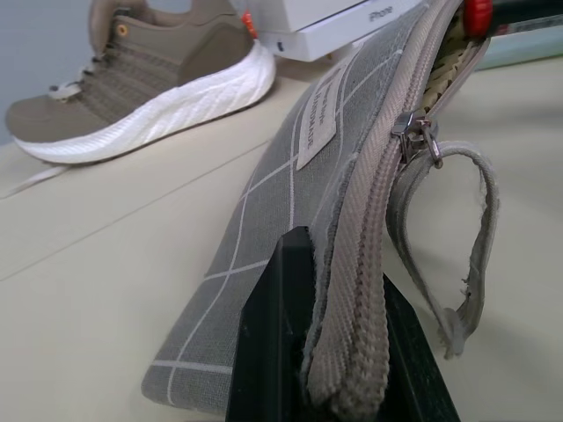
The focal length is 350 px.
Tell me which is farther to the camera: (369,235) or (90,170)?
(90,170)

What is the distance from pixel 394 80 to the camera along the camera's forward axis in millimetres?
94

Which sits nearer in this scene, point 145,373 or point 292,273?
point 292,273

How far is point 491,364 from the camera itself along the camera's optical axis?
0.097m

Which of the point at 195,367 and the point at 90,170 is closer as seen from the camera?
the point at 195,367

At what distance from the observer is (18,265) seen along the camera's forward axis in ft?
0.759

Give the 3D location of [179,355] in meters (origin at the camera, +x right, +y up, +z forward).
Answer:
(-0.035, -0.049, 0.118)

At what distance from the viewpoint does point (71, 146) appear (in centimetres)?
32.0

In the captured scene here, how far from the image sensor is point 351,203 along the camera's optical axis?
0.068m

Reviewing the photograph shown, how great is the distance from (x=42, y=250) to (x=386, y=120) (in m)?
0.251

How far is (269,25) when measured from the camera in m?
0.326

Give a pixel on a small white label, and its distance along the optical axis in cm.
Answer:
(318, 123), 13.0 cm

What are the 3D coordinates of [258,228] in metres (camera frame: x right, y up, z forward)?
(-0.009, -0.006, 0.136)

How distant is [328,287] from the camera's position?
6.3cm

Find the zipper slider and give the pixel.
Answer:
(413, 141)

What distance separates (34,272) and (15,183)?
0.631 feet

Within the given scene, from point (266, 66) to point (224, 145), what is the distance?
0.329 feet

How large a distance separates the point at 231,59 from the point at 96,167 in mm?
166

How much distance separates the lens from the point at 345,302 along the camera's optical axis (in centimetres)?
6.0
